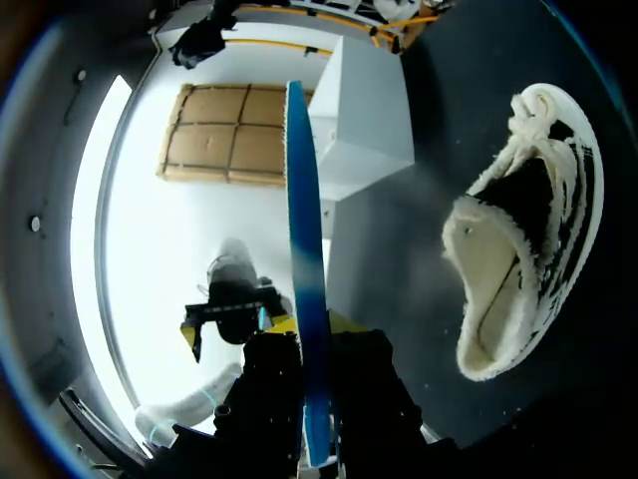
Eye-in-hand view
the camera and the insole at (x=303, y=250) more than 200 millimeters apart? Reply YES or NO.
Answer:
NO
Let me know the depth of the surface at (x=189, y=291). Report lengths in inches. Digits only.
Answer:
51.2
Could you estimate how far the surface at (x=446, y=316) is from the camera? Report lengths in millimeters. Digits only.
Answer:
215
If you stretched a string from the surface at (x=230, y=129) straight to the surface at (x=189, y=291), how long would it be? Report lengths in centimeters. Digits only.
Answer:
120.0
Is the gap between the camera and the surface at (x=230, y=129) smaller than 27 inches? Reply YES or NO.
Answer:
NO
